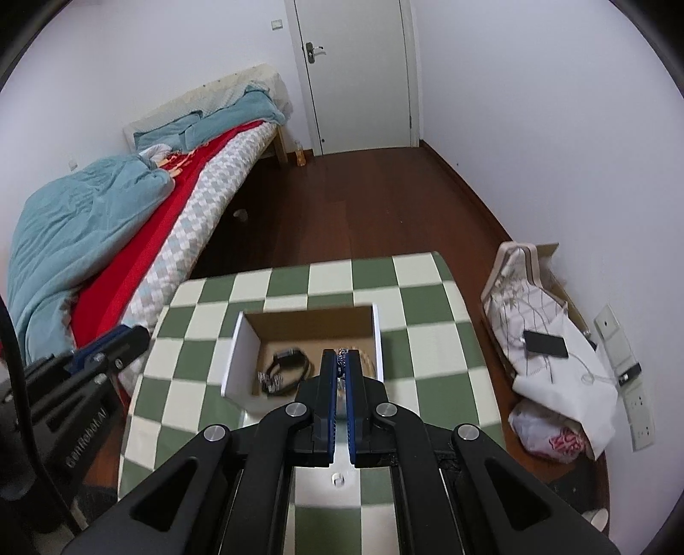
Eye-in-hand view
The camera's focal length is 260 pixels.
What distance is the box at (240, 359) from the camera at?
Approx. 316 mm.

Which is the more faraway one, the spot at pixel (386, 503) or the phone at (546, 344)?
The phone at (546, 344).

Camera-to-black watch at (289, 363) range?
Approx. 352 mm.

